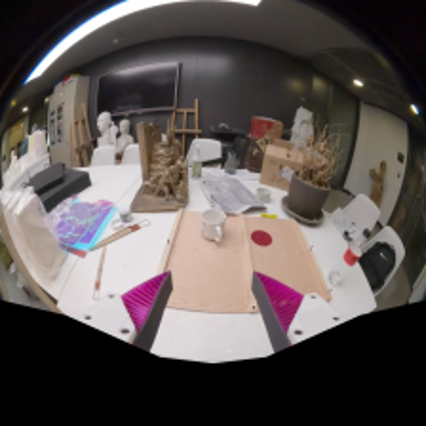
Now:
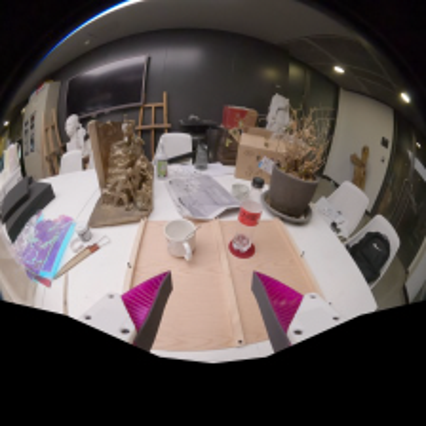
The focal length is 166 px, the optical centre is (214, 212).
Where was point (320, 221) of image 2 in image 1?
[330, 225]
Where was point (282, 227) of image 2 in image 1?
[296, 226]
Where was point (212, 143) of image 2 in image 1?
[240, 151]
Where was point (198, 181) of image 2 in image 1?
[228, 183]
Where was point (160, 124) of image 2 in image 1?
[192, 129]
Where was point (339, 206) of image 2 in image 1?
[353, 217]
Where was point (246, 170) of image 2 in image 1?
[269, 177]
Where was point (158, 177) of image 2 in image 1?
[193, 177]
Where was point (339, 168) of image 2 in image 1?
[359, 182]
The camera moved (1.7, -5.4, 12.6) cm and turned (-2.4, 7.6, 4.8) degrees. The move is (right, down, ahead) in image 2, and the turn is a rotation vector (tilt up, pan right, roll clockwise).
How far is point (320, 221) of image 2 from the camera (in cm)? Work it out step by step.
Match in image 1: (330, 225)
Lens distortion: too large to triangulate
Estimated depth ≈ 71.2 cm
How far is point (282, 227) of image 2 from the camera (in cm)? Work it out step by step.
Match in image 1: (296, 226)
Lens distortion: too large to triangulate
Estimated depth ≈ 62.6 cm
